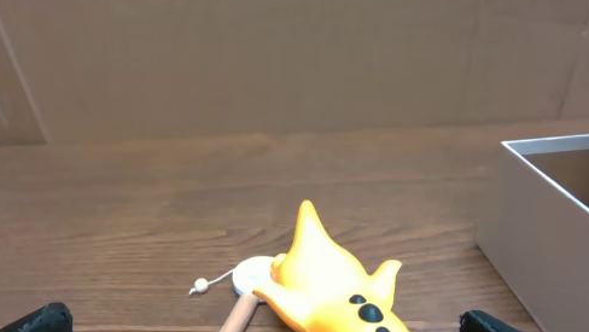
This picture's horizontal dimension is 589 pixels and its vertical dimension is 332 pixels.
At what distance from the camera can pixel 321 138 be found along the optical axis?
0.598 meters

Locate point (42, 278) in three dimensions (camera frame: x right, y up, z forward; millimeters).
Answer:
(-237, -105, 347)

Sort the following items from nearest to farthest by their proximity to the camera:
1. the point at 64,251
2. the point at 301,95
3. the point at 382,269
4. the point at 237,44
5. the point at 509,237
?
the point at 382,269, the point at 509,237, the point at 64,251, the point at 237,44, the point at 301,95

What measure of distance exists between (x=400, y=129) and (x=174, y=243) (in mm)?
382

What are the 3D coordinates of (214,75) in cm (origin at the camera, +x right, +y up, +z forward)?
(-11.9, 13.3, 57.9)

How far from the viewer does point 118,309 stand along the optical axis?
1.023ft

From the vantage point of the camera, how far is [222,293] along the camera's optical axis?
1.067ft

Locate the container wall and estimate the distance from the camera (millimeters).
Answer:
[557, 225], 263 millimeters

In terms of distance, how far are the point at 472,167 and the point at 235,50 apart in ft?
1.153

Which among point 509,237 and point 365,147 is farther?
point 365,147

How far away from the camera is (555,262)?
267mm

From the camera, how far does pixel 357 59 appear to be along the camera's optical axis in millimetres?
571

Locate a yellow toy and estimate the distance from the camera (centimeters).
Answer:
[345, 318], 22.0 centimeters

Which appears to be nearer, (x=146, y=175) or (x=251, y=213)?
(x=251, y=213)

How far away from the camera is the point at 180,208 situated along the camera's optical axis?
44.5 cm

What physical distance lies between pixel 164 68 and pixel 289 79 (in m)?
0.184

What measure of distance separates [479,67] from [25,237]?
0.622 meters

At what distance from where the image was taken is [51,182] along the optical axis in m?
0.515

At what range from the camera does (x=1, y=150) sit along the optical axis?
2.044 ft
